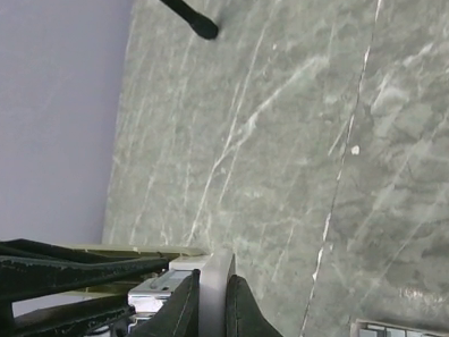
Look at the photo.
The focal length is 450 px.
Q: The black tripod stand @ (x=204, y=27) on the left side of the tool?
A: yes
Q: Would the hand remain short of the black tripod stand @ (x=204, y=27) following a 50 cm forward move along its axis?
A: no
